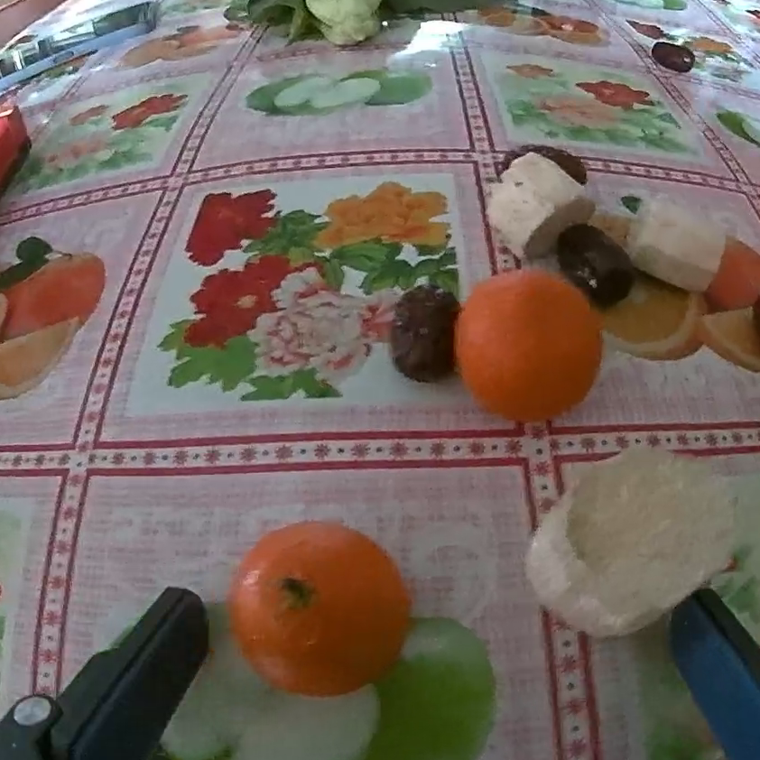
(1) Would the small orange at (528,334) make it through a 0.082 m-wide passage?
Solution: yes
(2) what's the real distance the small orange at (528,334) to the pale cut chunk at (644,529)
Measure in m. Digits only.
Solution: 0.048
(3) What's the depth of the pale cut chunk at (644,529) in this frame? Measure in m. Digits only.
Solution: 0.096
(4) Estimate the distance from the camera to the small orange at (528,334). Measure in m. Digits only.
Solution: 0.117
